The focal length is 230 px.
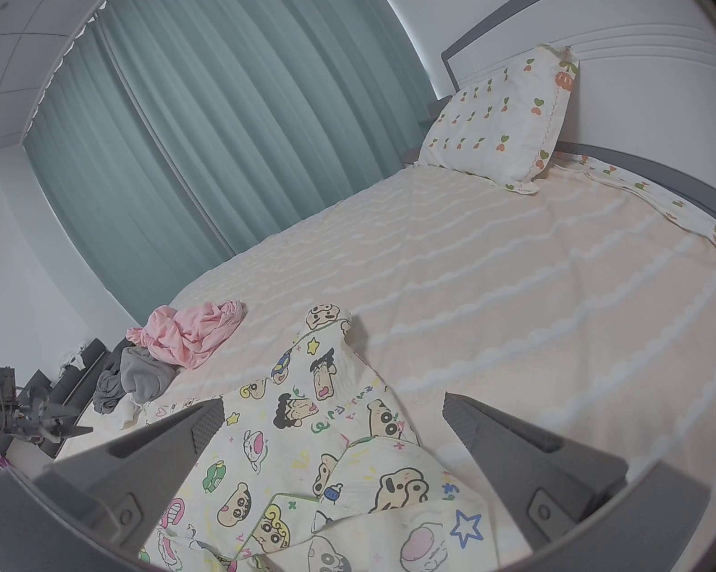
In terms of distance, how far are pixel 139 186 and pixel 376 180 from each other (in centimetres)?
171.1

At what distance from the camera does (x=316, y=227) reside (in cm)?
90.5

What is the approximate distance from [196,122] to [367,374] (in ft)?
5.641

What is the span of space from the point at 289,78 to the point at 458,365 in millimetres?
1572

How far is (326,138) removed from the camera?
1.237 m

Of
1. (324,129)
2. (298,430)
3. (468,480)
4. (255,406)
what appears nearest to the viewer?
(468,480)

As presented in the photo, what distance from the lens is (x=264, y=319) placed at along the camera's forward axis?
0.478 meters

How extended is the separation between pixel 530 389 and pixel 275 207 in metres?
1.557

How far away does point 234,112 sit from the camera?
3.553ft

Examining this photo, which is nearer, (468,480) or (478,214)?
(468,480)

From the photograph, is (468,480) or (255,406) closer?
(468,480)

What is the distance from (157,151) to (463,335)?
6.376ft

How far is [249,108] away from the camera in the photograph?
1085 millimetres

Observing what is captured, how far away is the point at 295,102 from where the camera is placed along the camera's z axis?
3.621 ft

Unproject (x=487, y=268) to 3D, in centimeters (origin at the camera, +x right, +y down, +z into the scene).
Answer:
(18.5, -2.5, 31.4)

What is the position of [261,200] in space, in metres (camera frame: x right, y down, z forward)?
(-0.625, -0.563, 1.397)

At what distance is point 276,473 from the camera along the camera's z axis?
188mm

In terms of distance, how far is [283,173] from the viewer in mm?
1323

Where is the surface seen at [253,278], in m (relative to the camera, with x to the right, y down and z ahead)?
(-0.361, -0.024, 0.756)

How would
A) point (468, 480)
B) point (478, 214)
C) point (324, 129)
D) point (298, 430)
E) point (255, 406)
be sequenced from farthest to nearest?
point (324, 129), point (478, 214), point (255, 406), point (298, 430), point (468, 480)

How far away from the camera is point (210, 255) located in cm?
153.3

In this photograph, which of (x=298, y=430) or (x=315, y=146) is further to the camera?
(x=315, y=146)

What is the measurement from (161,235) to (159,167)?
1.720 feet
